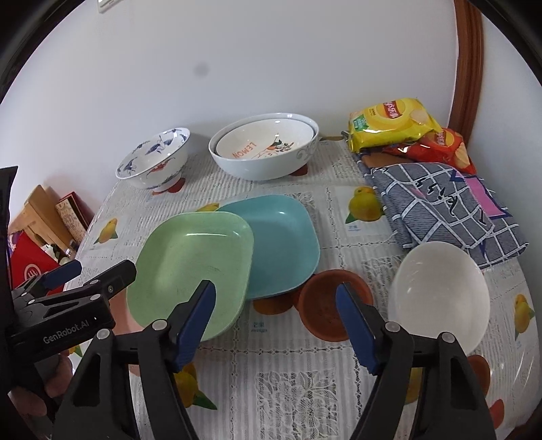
Q1. What's the depth of the green plate @ column 190, row 264 in this frame? (Unit: cm) Leave out the unit.
A1. 22.4

Q2. Along the viewing direction, how far away is the brown saucer @ column 325, row 305? (Unit: cm) Leave out the unit.
A2. 20.2

Q3. What's the distance from my viewpoint to the folded checked cloth @ column 440, row 206? (Unit: cm) Leave out the unit.
A3. 23.0

Q4. Camera distance of the small white bowl @ column 440, row 294? (Unit: cm) Leave out the unit.
A4. 18.7

Q5. The green plate @ column 190, row 264 from the blue plate @ column 285, row 244, distance? (Unit: cm) Leave out the unit.
A5. 11.9

Q6. Where along the depth axis is the lemon bowl @ column 264, row 149, counting from the camera? (Unit: cm) Leave out the unit.
A6. 40.1

Q7. Depth reading at point column 396, row 188? (Unit: cm) Leave out the unit.
A7. 24.0

